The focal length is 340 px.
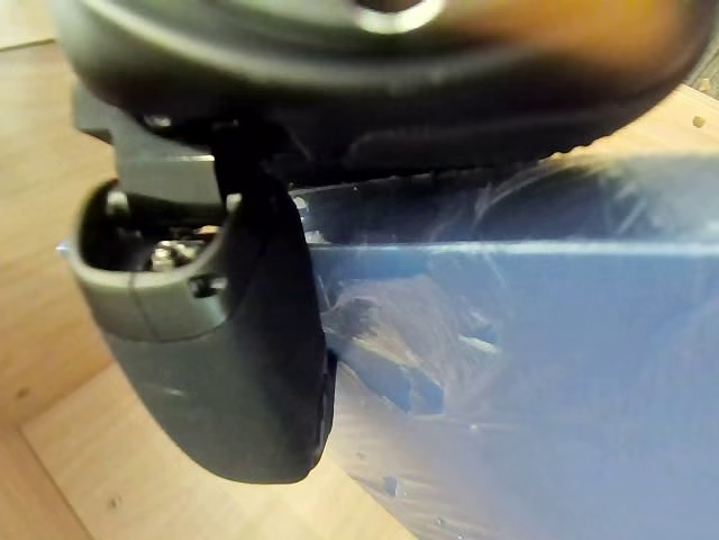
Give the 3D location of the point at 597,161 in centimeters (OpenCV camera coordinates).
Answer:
(4.5, -2.2, 6.7)

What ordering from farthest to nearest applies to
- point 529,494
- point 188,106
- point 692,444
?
point 529,494
point 692,444
point 188,106

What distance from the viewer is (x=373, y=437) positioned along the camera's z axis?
149 millimetres

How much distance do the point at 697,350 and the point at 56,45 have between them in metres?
0.34

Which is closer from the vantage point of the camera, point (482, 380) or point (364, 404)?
point (482, 380)

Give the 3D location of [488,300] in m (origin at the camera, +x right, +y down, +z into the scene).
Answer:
(0.026, 0.006, 0.074)

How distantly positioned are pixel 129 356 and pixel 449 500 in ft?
0.50

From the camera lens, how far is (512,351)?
0.259 feet

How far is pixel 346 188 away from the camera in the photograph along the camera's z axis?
0.309 ft

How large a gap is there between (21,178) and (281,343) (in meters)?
0.29

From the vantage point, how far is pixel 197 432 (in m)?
0.07

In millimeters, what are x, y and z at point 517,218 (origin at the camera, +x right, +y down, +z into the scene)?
(29, -11, 66)

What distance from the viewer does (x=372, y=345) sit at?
0.10 meters

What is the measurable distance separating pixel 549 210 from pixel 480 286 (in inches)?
0.77

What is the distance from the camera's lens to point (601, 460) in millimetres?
89

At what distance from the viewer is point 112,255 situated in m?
0.06

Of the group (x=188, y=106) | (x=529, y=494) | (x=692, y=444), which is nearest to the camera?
(x=188, y=106)

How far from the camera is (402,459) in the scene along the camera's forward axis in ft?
0.49

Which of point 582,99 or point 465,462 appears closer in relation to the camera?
point 582,99

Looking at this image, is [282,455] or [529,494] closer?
[282,455]

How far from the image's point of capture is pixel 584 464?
93mm

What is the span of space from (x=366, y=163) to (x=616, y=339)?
58 millimetres

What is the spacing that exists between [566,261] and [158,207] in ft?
0.23
